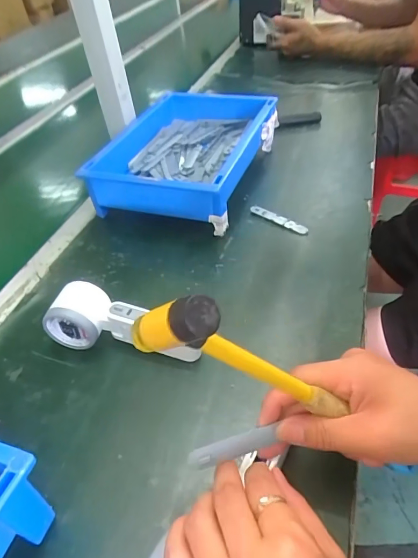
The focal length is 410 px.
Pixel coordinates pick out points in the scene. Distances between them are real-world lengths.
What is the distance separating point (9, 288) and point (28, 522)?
31.0cm

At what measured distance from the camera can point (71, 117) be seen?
2128mm

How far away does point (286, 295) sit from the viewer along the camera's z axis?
479 millimetres

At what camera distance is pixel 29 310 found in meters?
0.495

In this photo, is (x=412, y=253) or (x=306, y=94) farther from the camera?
(x=306, y=94)

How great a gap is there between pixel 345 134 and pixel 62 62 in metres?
1.601

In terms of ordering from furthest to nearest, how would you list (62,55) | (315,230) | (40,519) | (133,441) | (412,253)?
(62,55)
(412,253)
(315,230)
(133,441)
(40,519)

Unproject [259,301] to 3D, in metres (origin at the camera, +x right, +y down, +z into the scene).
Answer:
(0.059, 0.026, 0.476)

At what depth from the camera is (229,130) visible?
744 millimetres

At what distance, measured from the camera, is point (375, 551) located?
0.397 m

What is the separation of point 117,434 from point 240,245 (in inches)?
11.45

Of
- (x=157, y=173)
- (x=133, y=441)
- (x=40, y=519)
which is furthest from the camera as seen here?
(x=157, y=173)

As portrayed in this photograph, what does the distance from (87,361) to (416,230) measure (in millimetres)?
668

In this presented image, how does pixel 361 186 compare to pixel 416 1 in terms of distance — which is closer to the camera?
pixel 361 186

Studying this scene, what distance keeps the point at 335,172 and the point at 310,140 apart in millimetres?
159

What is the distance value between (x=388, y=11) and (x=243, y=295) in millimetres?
1485

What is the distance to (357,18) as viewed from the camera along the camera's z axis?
4.635 ft

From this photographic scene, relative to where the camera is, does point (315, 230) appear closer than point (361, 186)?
Yes

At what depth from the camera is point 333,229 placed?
56.0 cm

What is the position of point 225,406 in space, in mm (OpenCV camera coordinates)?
(15, 119, 380)

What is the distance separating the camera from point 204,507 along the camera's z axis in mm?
245

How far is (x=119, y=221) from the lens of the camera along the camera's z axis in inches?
24.48

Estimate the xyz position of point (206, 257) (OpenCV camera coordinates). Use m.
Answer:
(-0.004, -0.029, 0.544)
